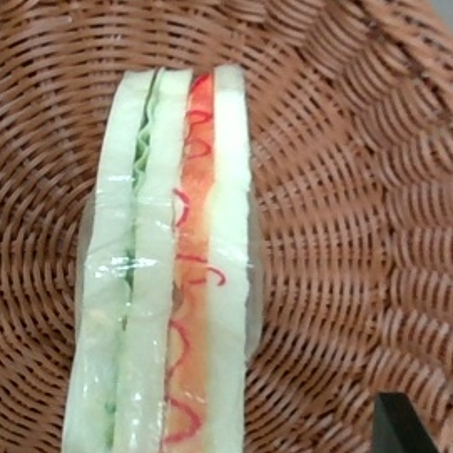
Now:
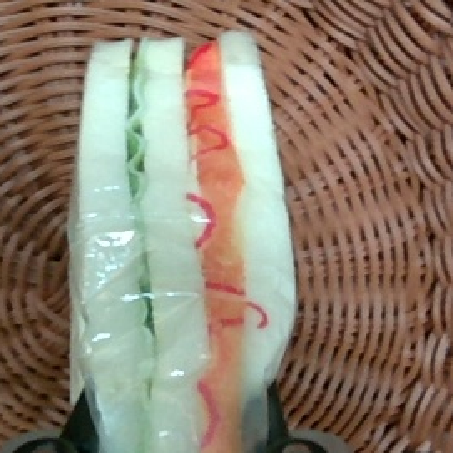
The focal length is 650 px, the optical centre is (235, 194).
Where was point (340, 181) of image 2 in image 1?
[319, 183]
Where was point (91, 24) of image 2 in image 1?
[128, 53]
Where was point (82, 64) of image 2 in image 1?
[117, 85]
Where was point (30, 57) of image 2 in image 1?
[80, 77]
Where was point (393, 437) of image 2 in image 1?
[357, 391]
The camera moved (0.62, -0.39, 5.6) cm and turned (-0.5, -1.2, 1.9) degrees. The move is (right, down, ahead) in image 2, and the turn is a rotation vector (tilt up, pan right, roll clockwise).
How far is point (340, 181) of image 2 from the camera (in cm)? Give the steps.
Same point in image 1: (319, 183)
Lens distortion: small
Corrected for the turn = (319, 183) rotated by (0.5, 1.2, -1.9) degrees = (332, 174)
Parallax in x = 332 − 340 = -8 px, too small to triangulate
Estimated depth ≈ 21.6 cm
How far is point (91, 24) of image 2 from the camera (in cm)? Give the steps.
Same point in image 1: (128, 53)
Lens distortion: small
Corrected for the turn = (128, 53) rotated by (0.5, 1.2, -1.9) degrees = (137, 51)
Parallax in x = 137 − 91 = 46 px
Pixels from centre = 137 − 235 = -98 px
Depth = (focal length × move right − pixels from centre × move ahead) ÷ parallax = (650 × 0.62 − (-98) × 5.6) ÷ 46 = (403 − (-548.8)) ÷ 46 = 951.8 ÷ 46 = 20.7 cm
